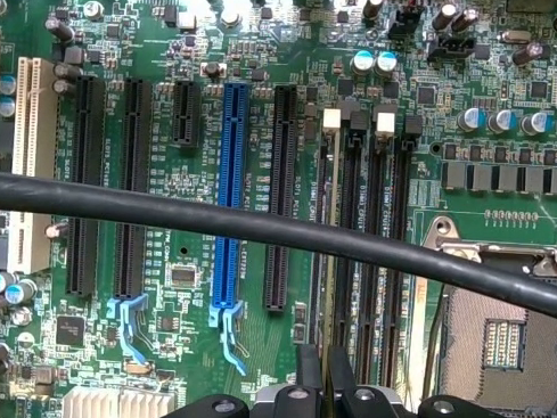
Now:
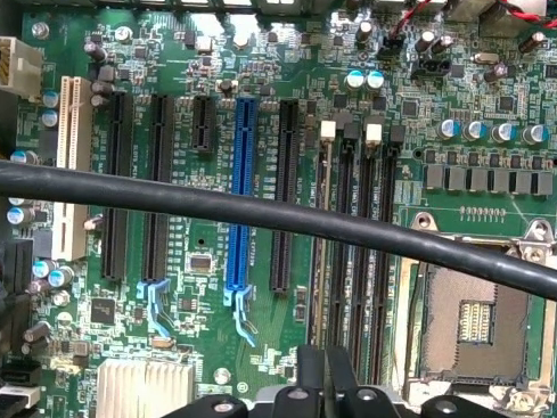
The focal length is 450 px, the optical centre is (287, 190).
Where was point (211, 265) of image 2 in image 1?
[195, 279]
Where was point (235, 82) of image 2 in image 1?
[223, 65]
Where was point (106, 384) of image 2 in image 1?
[72, 417]
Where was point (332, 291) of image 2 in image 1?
[336, 308]
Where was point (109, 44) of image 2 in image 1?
[77, 22]
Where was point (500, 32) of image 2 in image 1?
[532, 6]
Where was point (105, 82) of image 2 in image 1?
[71, 65]
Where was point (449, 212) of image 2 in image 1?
[472, 216]
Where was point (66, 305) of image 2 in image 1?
[28, 324]
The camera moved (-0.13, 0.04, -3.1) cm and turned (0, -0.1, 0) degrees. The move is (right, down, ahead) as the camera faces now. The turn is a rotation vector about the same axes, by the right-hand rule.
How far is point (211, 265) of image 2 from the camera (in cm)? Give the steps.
In image 1: (195, 279)
Lens distortion: small
Without the rotation = (195, 279) rotated by (0, 0.1, 0) degrees = (196, 279)
Shift in x = 196 − 211 = -15 px
Pixels from centre = 196 − 287 = -91 px
Depth = (focal length × move right − pixels from centre × move ahead) ÷ shift = (450 × (-0.13) − (-91) × (-3.1)) ÷ (-15) = (-58.5 − 282.1) ÷ (-15) = -340.6 ÷ (-15) = 22.7 cm
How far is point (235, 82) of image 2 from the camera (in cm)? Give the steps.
In image 1: (223, 65)
Lens distortion: small
Without the rotation = (223, 65) rotated by (0, 0.1, 0) degrees = (224, 65)
Shift in y = 65 − 82 = -17 px
Pixels from centre = 65 − 190 = -125 px
Depth = (focal length × move down − pixels from centre × move ahead) ÷ shift = (450 × 0.04 − (-125) × (-3.1)) ÷ (-17) = (18 − 387.5) ÷ (-17) = -369.5 ÷ (-17) = 21.7 cm
